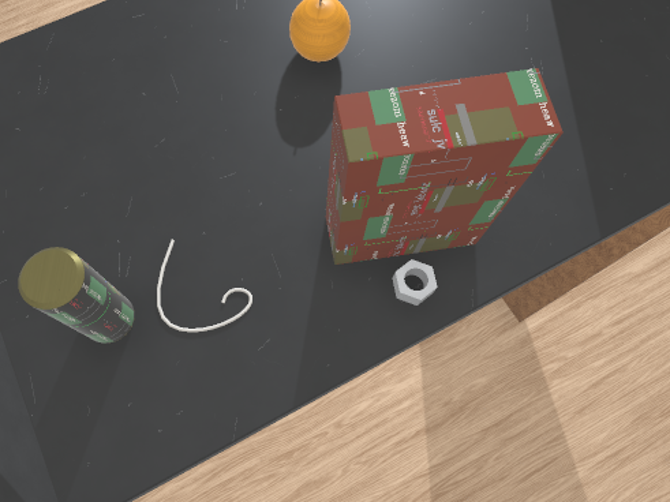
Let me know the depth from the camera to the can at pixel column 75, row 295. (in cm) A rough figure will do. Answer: 39 centimeters.
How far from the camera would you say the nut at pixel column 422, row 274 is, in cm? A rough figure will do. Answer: 54 centimeters.
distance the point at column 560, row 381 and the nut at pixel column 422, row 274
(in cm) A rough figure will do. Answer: 110 centimeters.
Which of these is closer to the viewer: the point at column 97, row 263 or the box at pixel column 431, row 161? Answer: The box at pixel column 431, row 161.
